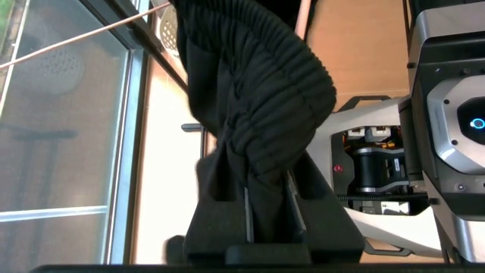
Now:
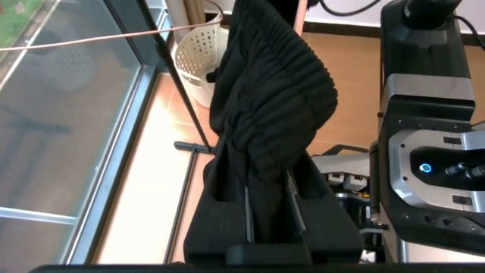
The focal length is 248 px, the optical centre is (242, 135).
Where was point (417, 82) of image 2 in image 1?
[458, 15]
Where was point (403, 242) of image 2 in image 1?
[462, 220]
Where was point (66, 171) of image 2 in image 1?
[81, 177]
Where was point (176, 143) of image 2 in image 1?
[183, 126]
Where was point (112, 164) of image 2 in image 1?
[125, 160]
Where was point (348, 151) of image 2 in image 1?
[367, 101]
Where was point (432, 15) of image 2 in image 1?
out of view
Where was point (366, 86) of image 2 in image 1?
[376, 23]
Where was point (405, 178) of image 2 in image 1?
[454, 142]
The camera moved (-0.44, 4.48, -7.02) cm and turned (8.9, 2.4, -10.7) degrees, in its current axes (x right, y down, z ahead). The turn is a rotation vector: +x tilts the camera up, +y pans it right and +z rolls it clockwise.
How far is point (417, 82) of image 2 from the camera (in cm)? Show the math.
Match in image 1: (458, 15)
Lens distortion: small
Without the rotation = (458, 15) rotated by (-8.9, -2.4, 10.7) degrees = (444, 99)
Shift in x = 444 - 417 = 27 px
Pixels from centre = 444 - 242 = 202 px
Depth = (focal length · move right - pixels from centre · move ahead) / shift = (248 · (-0.44) - 202 · (-7.02)) / 27 = (-109.12 - (-1418.04)) / 27 = 1308.92 / 27 = 48.5 cm
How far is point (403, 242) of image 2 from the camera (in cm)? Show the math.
Match in image 1: (462, 220)
Lens distortion: small
Without the rotation = (462, 220) rotated by (-8.9, -2.4, 10.7) degrees = (437, 303)
Shift in y = 303 - 242 = 61 px
Pixels from centre = 303 - 135 = 168 px
Depth = (focal length · move down - pixels from centre · move ahead) / shift = (248 · 4.48 - 168 · (-7.02)) / 61 = (1111.04 - (-1179.36)) / 61 = 2290.4 / 61 = 37.5 cm
